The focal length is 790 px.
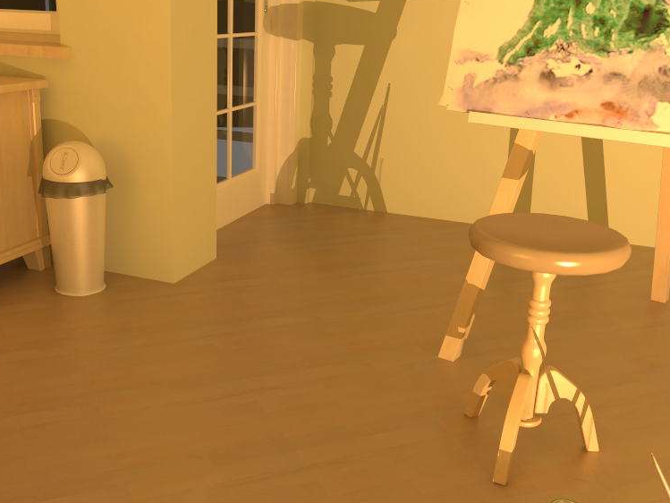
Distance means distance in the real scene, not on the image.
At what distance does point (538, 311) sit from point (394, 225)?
2015 millimetres

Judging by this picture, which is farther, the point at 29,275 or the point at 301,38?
the point at 301,38

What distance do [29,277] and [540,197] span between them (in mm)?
2319

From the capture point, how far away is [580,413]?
6.37 feet

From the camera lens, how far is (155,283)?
293cm

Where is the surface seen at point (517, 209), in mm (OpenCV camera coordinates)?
(870, -199, 3851)

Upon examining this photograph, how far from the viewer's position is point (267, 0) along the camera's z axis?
12.4ft

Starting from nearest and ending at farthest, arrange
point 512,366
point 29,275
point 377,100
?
point 512,366
point 29,275
point 377,100

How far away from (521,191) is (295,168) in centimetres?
114

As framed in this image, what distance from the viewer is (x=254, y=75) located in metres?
3.81

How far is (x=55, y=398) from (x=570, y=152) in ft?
8.48

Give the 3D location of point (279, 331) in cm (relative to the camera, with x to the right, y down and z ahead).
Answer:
(-18, 26, 256)

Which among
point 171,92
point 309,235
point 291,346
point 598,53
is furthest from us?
point 309,235

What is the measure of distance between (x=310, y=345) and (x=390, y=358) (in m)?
0.25

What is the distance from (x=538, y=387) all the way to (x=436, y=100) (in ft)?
7.17

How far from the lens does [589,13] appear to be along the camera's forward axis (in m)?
2.11

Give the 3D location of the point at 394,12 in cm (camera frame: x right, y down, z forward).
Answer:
(28, -114, 379)

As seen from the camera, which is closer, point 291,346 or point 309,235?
point 291,346

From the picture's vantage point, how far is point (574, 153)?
145 inches

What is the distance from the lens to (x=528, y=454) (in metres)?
1.95

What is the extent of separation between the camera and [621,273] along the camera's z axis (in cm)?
331

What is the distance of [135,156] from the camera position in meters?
2.84

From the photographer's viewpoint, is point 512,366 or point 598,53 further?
point 598,53
